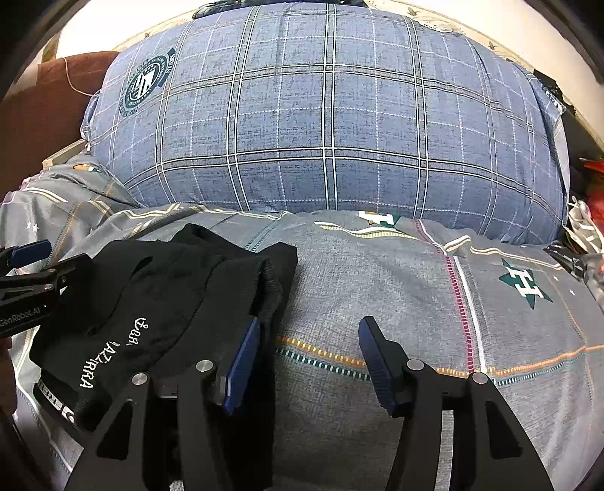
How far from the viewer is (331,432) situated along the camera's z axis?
4.25 inches

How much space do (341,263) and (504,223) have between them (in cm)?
39.0

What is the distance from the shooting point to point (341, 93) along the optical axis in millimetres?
295

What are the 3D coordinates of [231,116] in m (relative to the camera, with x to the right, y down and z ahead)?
(-0.124, -0.236, 0.313)

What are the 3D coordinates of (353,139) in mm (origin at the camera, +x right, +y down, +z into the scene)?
(70, -186, 319)

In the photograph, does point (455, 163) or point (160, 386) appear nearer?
point (160, 386)

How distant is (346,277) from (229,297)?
4.12 inches

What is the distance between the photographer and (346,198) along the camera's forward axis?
0.366 meters

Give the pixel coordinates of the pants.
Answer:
(159, 302)

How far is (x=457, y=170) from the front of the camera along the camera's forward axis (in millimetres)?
312

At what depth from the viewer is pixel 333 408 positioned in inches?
4.74

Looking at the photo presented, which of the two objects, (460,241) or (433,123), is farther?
(433,123)

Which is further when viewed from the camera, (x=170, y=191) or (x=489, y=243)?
(x=170, y=191)

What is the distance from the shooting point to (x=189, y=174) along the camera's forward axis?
35.2cm

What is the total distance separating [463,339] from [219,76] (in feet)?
1.632

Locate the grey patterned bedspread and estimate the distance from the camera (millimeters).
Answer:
(378, 264), 225 millimeters

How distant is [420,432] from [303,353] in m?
0.113

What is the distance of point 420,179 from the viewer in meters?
0.331

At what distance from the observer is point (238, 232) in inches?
11.18
